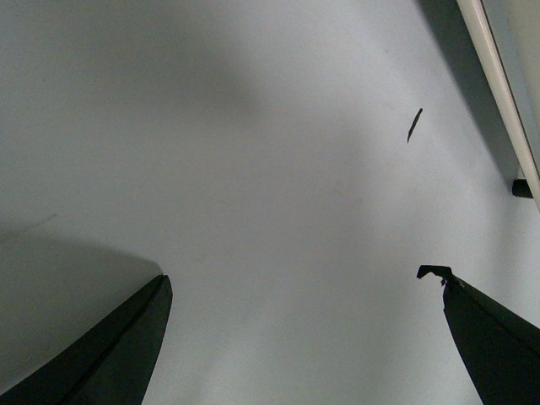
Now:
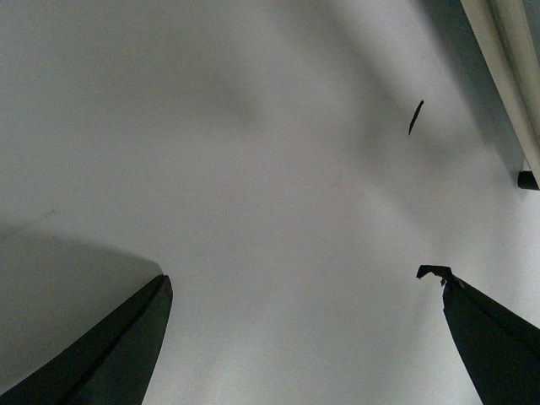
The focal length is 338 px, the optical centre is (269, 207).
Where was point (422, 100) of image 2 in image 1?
[421, 108]
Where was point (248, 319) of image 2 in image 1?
[246, 322]
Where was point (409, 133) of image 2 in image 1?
[408, 141]
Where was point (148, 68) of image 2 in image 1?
[154, 73]
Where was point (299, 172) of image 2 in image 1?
[300, 178]
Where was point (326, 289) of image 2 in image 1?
[323, 294]
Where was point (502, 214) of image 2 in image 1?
[497, 221]
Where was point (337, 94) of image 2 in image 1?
[338, 101]
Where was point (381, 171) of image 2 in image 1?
[380, 177]
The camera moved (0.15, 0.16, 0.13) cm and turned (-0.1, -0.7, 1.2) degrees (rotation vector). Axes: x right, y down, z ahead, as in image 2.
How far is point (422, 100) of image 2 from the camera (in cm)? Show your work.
Match in image 1: (421, 108)
Lens distortion: small
Without the rotation = (421, 108) rotated by (0.1, 0.7, -1.2) degrees = (424, 104)
Shift in y = 104 - 100 = 4 px, too small to triangulate
Depth by eye ≈ 17.8 cm
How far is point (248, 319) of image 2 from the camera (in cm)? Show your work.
Match in image 1: (246, 322)
Lens distortion: small
Without the rotation = (246, 322) rotated by (0.1, 0.7, -1.2) degrees = (253, 322)
Shift in x = 253 - 248 = 5 px, too small to triangulate
Depth by eye ≈ 12.0 cm
